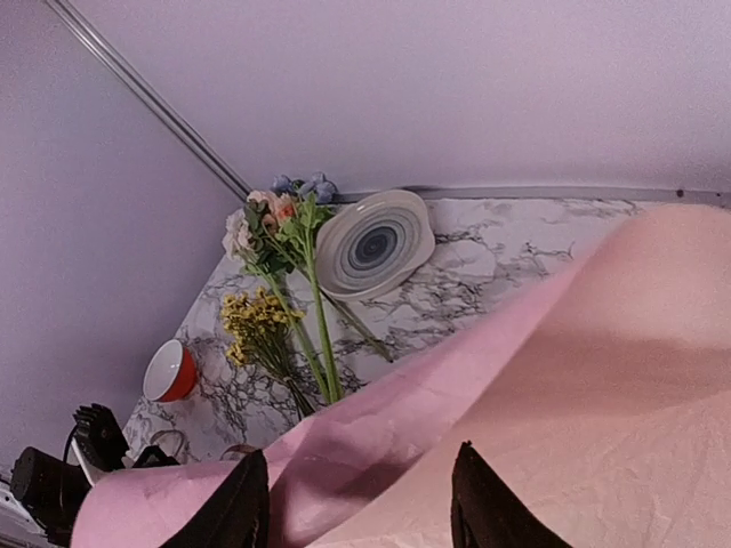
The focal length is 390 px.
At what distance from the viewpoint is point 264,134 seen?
0.682 meters

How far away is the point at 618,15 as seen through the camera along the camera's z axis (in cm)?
24.1

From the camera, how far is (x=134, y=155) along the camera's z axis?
2.369 feet

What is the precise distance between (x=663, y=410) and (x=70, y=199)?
3.102 ft

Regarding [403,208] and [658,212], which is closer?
[658,212]

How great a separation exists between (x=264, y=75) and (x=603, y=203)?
1.648 feet

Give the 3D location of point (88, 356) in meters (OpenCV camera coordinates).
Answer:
(-0.557, 0.178, 0.679)

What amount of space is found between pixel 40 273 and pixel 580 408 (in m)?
0.873

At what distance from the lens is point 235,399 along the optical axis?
0.542 meters

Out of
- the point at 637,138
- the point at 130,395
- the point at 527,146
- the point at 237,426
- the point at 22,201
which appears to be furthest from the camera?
the point at 130,395

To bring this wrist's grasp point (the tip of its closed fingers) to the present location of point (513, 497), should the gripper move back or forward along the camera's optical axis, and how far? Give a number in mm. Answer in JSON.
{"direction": "back", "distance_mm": 27}

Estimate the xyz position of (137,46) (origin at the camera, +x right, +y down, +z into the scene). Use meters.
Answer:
(-0.422, -0.435, 0.596)

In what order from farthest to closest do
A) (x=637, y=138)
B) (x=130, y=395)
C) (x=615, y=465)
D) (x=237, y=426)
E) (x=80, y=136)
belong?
(x=130, y=395), (x=80, y=136), (x=237, y=426), (x=637, y=138), (x=615, y=465)

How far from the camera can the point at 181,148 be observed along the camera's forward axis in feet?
2.625

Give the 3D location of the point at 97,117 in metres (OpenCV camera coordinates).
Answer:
(-0.534, -0.318, 0.651)

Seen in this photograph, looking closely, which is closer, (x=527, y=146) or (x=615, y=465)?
(x=615, y=465)

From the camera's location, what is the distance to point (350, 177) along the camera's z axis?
676 millimetres

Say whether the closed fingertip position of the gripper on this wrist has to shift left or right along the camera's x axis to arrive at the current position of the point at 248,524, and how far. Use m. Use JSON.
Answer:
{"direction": "left", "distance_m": 0.025}

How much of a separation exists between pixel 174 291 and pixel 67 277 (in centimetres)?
24.5

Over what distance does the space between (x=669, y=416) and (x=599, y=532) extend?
0.364 feet

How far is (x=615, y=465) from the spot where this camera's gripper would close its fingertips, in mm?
276

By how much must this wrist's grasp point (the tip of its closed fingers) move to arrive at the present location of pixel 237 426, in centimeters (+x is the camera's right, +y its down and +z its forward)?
(-16.8, 16.6, 41.5)

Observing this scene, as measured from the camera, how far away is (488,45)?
0.343m

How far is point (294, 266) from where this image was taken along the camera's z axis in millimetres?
631

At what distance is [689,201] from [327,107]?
0.495 metres

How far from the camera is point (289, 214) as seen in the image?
0.729 meters
